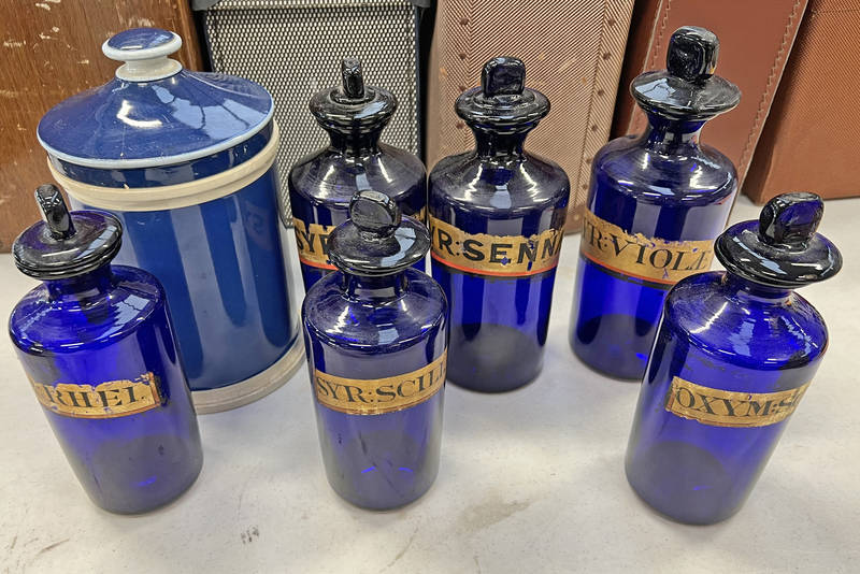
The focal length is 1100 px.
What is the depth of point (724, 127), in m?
0.91
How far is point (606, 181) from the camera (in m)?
0.70
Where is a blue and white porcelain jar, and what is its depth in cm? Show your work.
Location: (189, 205)
Opposite edges: (118, 34), (267, 392)
Size in the image = sqrt((267 - 118)^2 + (392 - 34)^2) = 388 px
Real size: about 24.0 cm
Distance = focal length * real size / size in the image = 1100 * 24.0 / 388 = 68.0 cm
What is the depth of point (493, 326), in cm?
73.3
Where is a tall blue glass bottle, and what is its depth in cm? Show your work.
Location: (654, 207)
Opposite edges: (602, 369), (705, 30)
Size in the image = sqrt((705 - 602)^2 + (369 - 30)^2) = 354 px
Real size: about 22.5 cm
Distance = focal length * real size / size in the image = 1100 * 22.5 / 354 = 69.9 cm
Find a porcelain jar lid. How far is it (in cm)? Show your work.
Location: (157, 116)
Opposite edges: (39, 125), (273, 105)
Size in the image = sqrt((273 - 39)^2 + (125 - 105)^2) = 235 px
Real size: about 14.3 cm
Distance = focal length * real size / size in the image = 1100 * 14.3 / 235 = 66.9 cm
